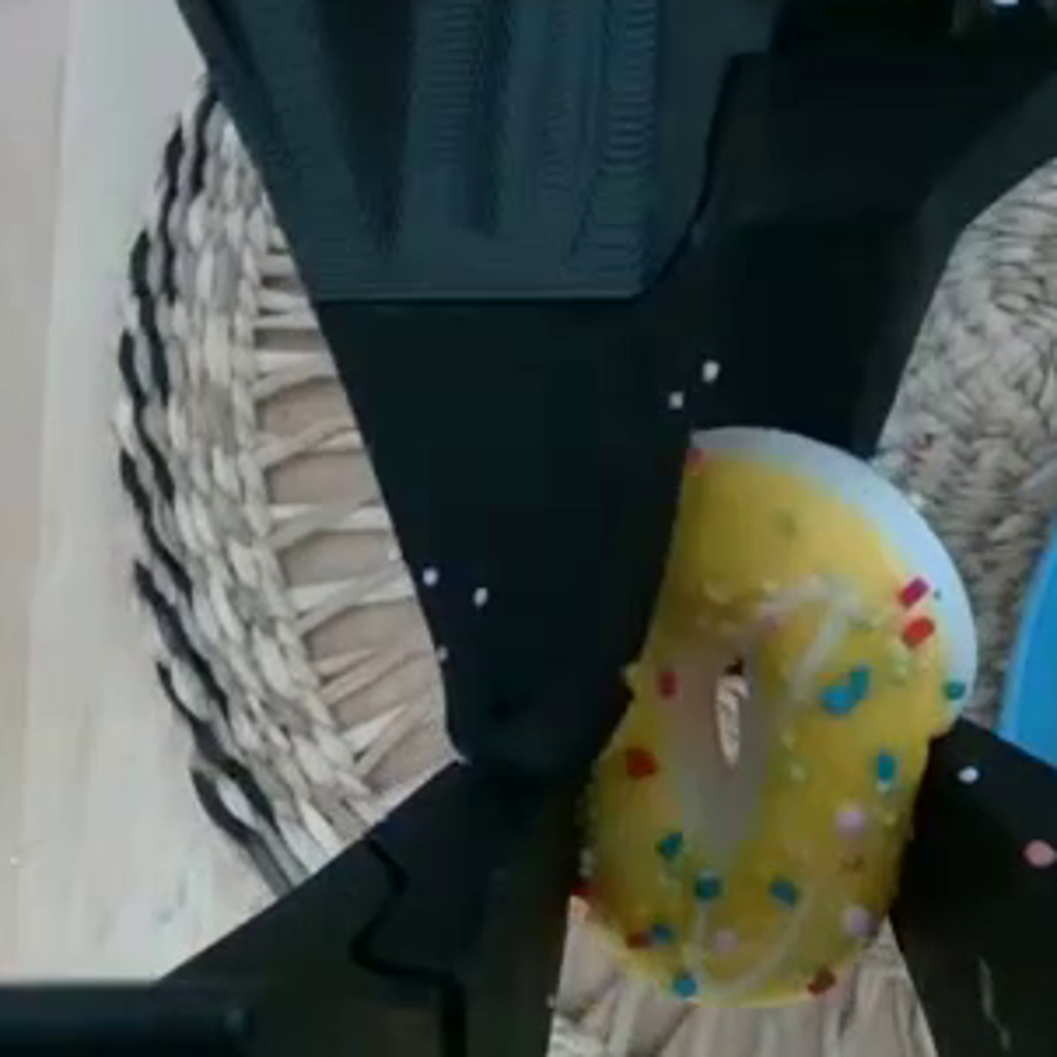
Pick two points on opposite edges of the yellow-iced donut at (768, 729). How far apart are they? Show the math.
Actual size ~ 4.5 cm
Opposite edges: (700, 1001), (860, 464)
Size in the image = sqrt((860 - 700)**2 + (1001 - 464)**2) = 560 px
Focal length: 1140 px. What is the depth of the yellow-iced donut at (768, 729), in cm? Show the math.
Depth = focal length * actual size / size in the image = 1140 * 4.5 / 560 = 9.2 cm
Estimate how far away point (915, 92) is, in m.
0.117
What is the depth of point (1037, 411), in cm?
24.7
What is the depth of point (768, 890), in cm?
8.8
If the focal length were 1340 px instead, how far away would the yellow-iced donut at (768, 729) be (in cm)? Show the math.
Depth = focal length * actual size / size in the image = 1340 * 4.5 / 560 = 10.8 cm
